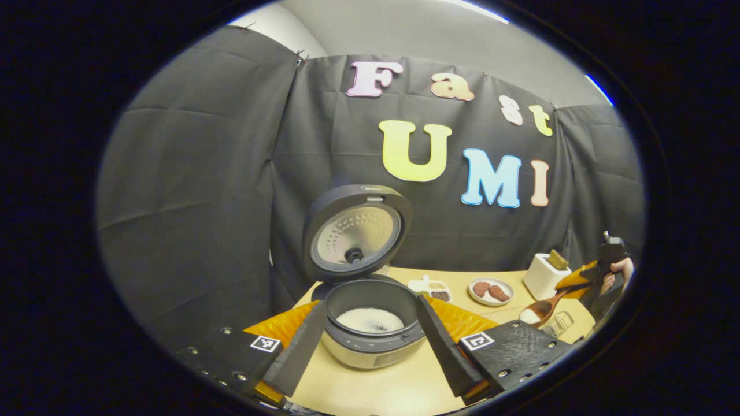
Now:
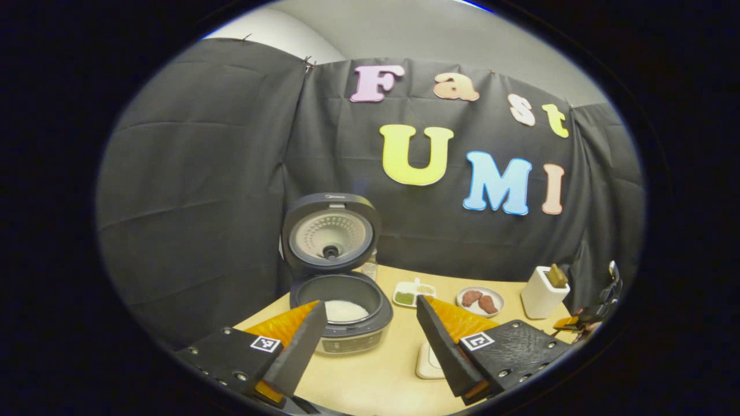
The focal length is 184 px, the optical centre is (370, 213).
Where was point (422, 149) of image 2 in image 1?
[421, 146]
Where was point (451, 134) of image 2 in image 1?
[449, 131]
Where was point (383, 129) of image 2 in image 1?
[382, 125]
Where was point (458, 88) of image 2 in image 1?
[454, 87]
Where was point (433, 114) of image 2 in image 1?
[431, 112]
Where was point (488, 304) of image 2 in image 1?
[499, 293]
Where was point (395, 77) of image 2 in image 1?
[393, 74]
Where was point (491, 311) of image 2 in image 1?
[504, 298]
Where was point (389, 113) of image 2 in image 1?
[387, 109]
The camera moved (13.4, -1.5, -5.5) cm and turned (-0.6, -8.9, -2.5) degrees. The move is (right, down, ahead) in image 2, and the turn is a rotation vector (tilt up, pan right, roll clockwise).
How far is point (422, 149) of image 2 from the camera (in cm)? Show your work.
Match in image 1: (421, 146)
Lens distortion: too large to triangulate
Estimated depth ~ 80.9 cm
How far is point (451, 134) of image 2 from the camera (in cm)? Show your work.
Match in image 1: (449, 131)
Lens distortion: too large to triangulate
Estimated depth ~ 74.6 cm
